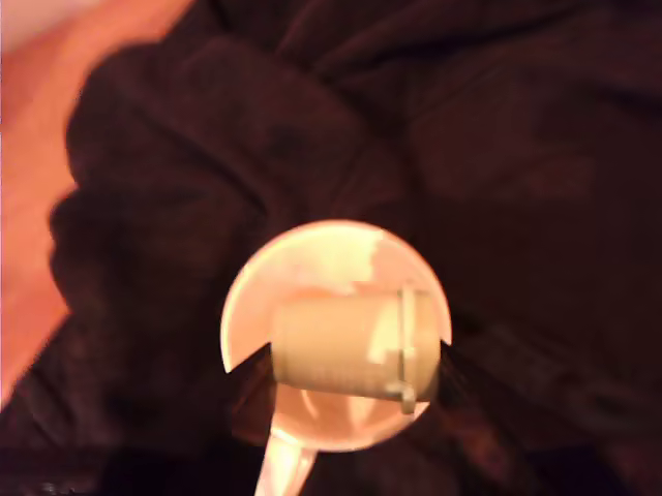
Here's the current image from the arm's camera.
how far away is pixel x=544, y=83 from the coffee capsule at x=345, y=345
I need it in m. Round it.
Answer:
Approximately 0.24 m
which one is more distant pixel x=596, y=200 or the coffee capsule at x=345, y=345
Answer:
Pixel x=596, y=200
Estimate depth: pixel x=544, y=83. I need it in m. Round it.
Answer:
Approximately 0.28 m
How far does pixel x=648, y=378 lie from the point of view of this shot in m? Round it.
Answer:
Approximately 0.22 m
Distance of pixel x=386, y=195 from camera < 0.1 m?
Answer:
No
